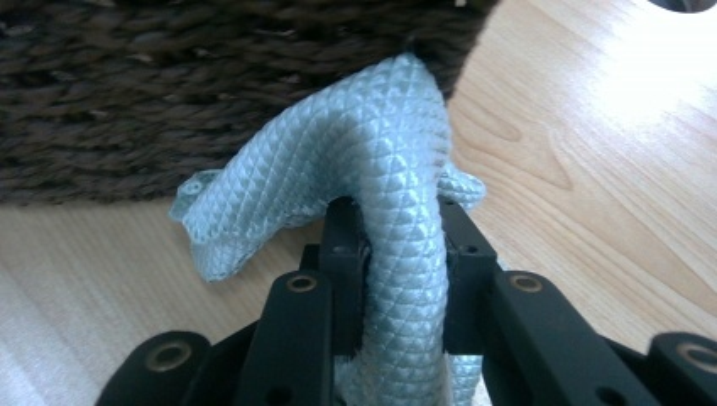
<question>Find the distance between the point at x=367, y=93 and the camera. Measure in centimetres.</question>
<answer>Roughly 6.2 cm</answer>
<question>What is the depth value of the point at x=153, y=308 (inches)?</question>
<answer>Roughly 4.3 in</answer>
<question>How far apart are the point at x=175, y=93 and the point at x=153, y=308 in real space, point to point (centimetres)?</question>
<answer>Roughly 6.9 cm</answer>
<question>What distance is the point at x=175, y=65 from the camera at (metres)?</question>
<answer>Roughly 0.065 m</answer>
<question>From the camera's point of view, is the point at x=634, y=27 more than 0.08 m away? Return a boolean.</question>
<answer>True</answer>
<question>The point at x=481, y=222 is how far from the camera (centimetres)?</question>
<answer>Roughly 12.6 cm</answer>
